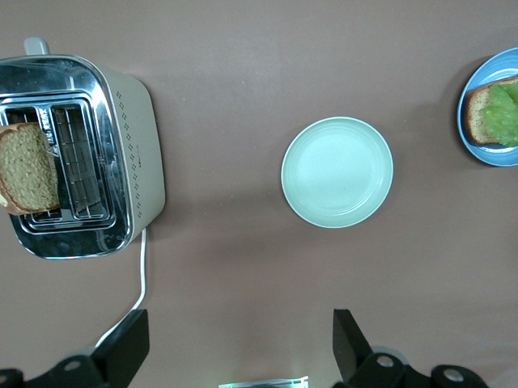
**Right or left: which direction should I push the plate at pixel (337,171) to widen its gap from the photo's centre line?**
right

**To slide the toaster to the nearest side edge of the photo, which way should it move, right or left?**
left

